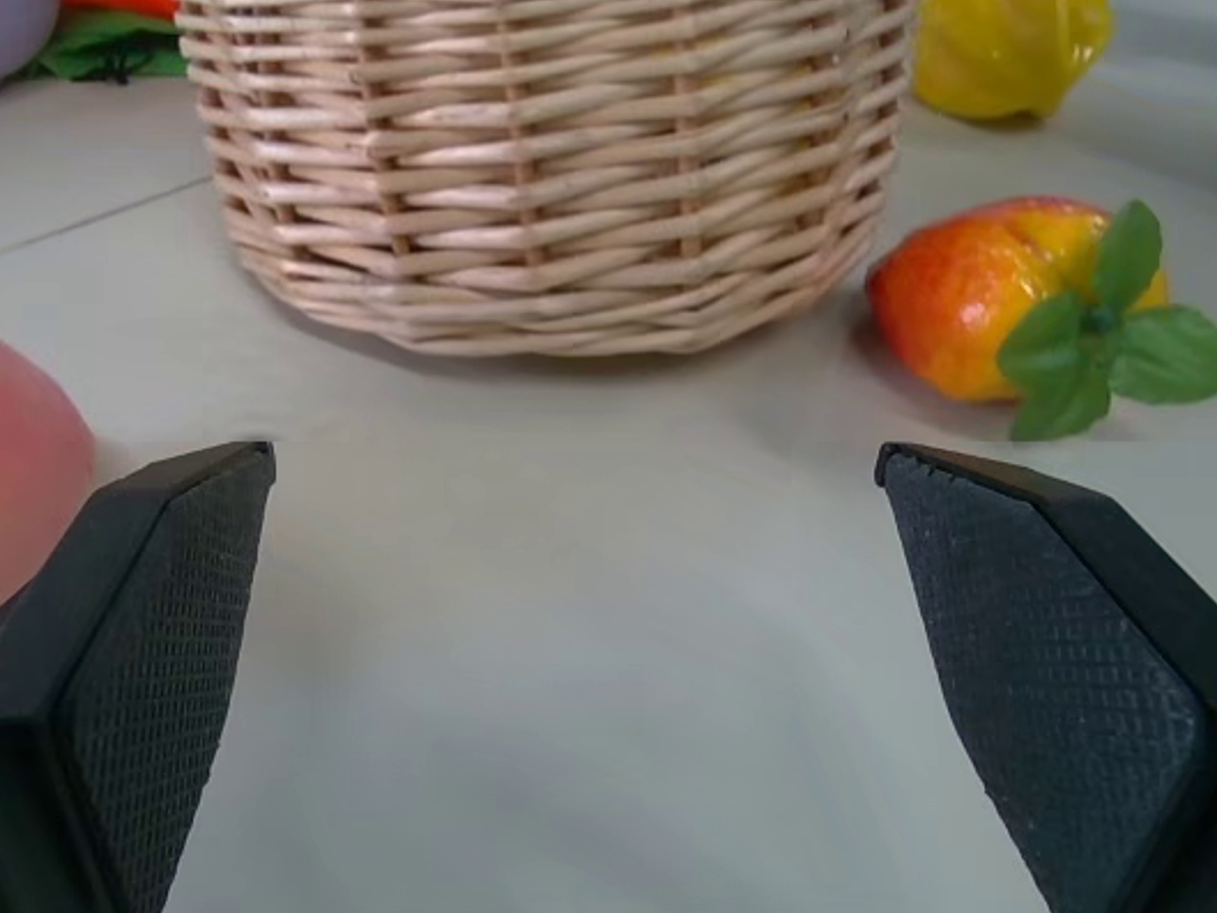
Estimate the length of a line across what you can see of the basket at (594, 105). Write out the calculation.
True size ~ 17.2 cm
Edge pixels: (198, 105), (900, 105)
Apparent size = 900 - 198 = 702 px
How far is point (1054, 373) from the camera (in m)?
0.188
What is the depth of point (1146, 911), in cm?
6.2
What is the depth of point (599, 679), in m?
0.159
